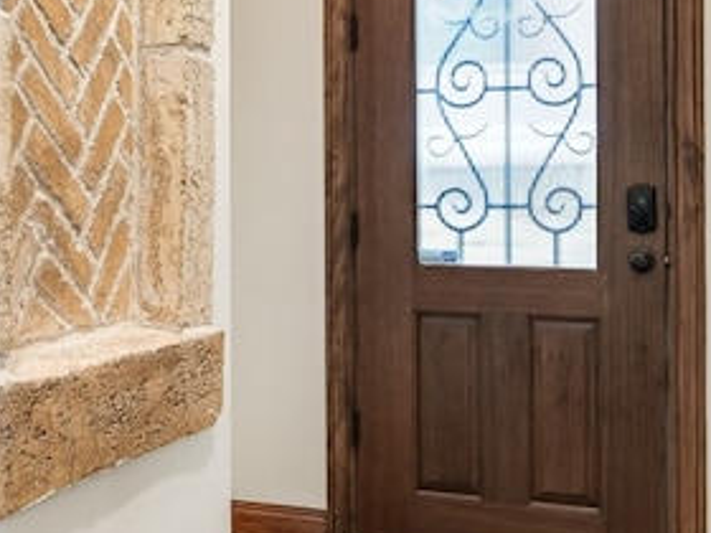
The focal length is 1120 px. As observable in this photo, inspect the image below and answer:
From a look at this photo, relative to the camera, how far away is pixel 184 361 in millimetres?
1640

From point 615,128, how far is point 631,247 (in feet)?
1.08

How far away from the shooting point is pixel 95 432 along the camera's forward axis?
4.65 ft

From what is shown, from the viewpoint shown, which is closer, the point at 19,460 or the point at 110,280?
the point at 19,460

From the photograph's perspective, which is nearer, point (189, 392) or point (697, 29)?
point (189, 392)

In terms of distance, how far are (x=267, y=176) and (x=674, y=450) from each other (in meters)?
1.42

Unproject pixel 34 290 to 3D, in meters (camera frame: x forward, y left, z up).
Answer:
(1.45, 0.42, -0.03)

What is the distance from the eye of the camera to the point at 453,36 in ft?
10.6

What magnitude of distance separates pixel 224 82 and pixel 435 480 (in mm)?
1862

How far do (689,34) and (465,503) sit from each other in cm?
146

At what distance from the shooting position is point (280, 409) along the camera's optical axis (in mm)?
3510

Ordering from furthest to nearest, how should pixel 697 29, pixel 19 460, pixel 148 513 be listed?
pixel 697 29
pixel 148 513
pixel 19 460

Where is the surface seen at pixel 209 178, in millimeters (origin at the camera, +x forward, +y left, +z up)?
(1730, 229, 137)

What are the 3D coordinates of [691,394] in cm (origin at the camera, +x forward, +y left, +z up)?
(309, -90, -34)

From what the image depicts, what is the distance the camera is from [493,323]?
3.25 meters

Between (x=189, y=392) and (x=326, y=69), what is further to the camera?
(x=326, y=69)

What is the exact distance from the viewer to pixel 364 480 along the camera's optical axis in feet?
11.2

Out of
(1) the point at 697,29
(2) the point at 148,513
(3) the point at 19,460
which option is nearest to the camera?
(3) the point at 19,460

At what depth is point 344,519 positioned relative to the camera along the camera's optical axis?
11.2ft

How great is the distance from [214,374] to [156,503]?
0.23m

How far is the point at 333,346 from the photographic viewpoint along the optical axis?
3.41 meters

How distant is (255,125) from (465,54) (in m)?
0.71

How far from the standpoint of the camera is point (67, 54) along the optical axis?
4.89 feet
